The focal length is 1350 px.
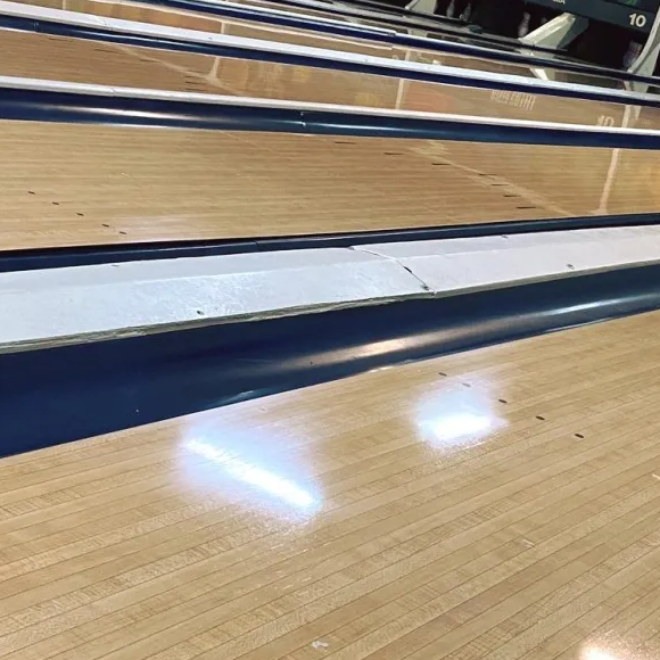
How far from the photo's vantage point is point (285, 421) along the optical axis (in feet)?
5.96

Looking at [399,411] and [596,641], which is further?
[399,411]

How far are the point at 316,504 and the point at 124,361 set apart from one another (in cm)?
45

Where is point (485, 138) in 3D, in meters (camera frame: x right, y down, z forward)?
(0.51, -0.63, 4.44)

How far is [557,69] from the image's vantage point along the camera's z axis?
714cm

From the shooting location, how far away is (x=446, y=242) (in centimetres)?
288

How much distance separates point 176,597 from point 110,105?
2217mm

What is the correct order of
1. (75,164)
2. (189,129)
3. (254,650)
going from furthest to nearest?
(189,129) → (75,164) → (254,650)

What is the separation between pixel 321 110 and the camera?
3.98m

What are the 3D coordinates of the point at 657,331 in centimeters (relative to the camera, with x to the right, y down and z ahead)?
(67, 0, 276)

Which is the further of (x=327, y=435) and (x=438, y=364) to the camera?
(x=438, y=364)

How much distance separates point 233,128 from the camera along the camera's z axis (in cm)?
354

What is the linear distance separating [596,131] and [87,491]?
4007 millimetres

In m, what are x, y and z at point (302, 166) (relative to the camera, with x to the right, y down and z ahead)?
(-0.07, -0.39, 3.26)

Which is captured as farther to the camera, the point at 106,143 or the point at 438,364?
the point at 106,143

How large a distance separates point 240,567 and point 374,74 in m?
4.00

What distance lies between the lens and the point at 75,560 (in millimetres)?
1323

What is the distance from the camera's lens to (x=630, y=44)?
8378 millimetres

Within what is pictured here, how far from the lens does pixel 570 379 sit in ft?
7.53

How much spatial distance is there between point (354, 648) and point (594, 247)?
6.71 feet

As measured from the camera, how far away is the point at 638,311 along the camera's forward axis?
2.91m

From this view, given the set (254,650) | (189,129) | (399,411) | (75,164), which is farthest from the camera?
(189,129)

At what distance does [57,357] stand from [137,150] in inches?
48.2
